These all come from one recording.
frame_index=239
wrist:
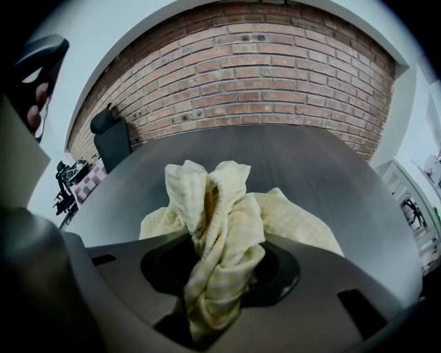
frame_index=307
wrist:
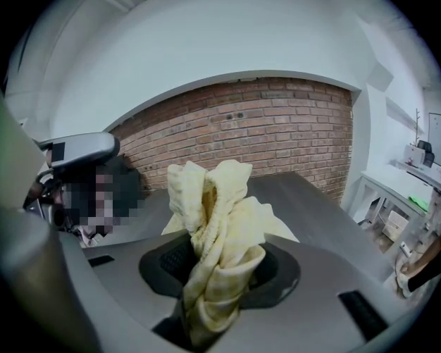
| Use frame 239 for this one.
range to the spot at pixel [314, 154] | 25 cm. |
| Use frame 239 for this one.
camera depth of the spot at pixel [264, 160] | 26 cm. |
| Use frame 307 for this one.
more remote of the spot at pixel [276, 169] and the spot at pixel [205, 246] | The spot at pixel [276, 169]. |
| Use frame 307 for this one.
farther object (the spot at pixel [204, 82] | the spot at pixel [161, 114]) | The spot at pixel [161, 114]. |
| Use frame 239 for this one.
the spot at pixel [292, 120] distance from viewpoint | 44 cm. |
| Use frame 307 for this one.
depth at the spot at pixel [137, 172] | 75 cm. |
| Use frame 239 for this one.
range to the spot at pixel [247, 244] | 6 cm. |
